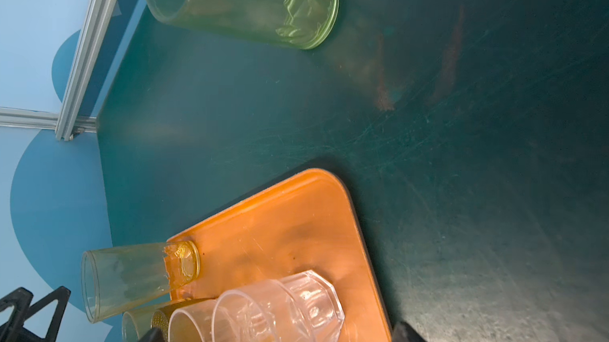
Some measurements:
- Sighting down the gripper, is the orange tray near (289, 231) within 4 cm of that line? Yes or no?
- No
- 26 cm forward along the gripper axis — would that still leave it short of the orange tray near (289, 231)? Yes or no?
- No
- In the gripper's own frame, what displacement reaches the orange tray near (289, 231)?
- 2.1 cm right, 7.9 cm down, 17.1 cm forward
